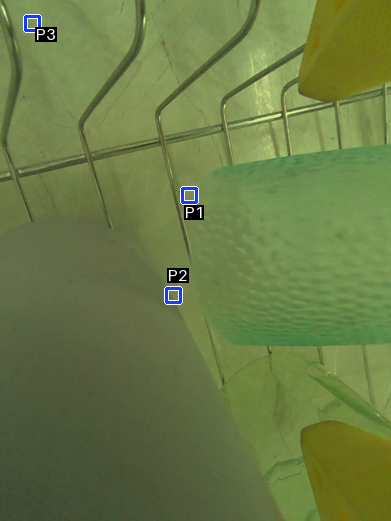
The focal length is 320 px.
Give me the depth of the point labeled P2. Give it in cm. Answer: 17.9 cm
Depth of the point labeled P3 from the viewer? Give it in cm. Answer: 14.1 cm
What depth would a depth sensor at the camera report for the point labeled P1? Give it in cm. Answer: 17.2 cm
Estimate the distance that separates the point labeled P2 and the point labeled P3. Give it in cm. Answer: 14.3 cm
